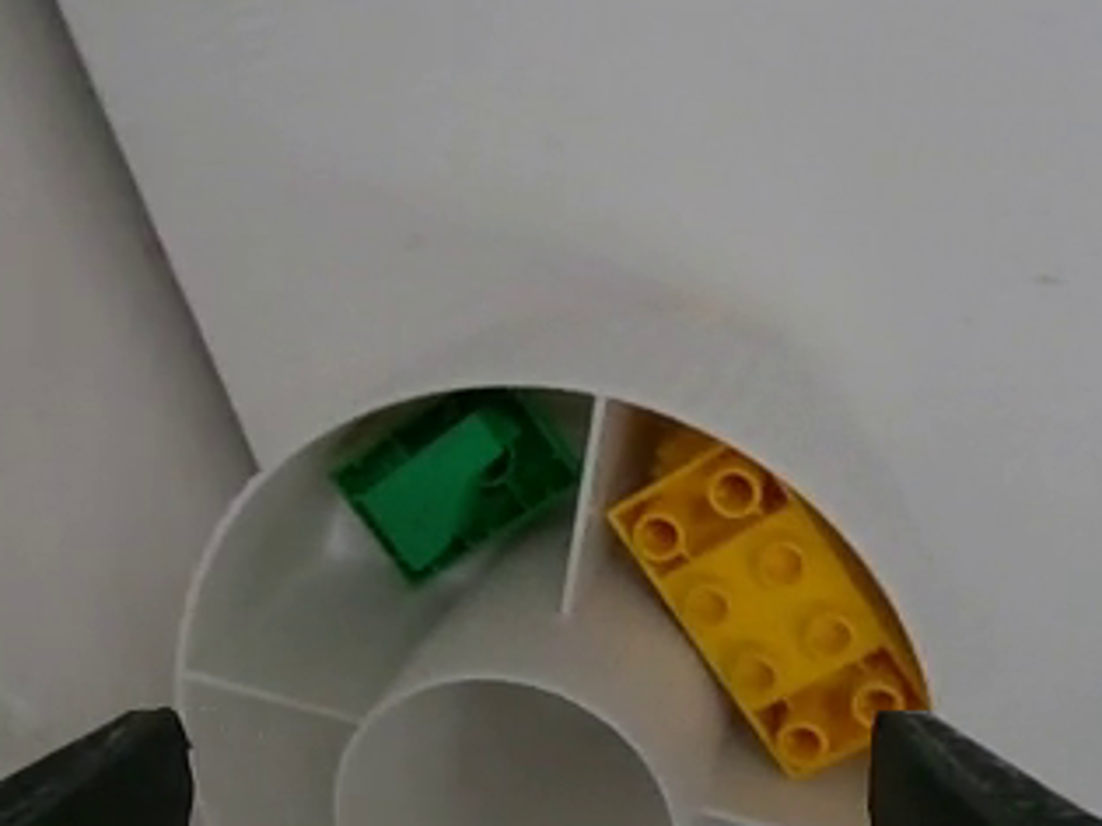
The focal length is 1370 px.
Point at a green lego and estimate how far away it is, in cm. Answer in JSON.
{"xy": [474, 463], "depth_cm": 26.9}
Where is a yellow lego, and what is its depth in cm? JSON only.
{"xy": [778, 603], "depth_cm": 24.8}
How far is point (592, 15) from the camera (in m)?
0.29
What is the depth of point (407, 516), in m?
0.28
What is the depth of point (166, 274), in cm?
34.8
